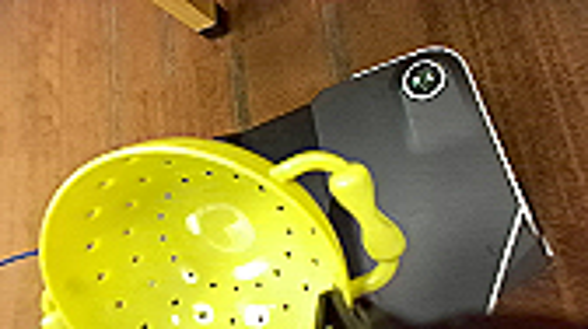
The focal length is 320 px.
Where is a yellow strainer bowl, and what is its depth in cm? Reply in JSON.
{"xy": [190, 243], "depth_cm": 15.8}
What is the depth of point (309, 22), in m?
0.835
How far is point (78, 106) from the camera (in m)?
1.341
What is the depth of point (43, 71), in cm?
149.8
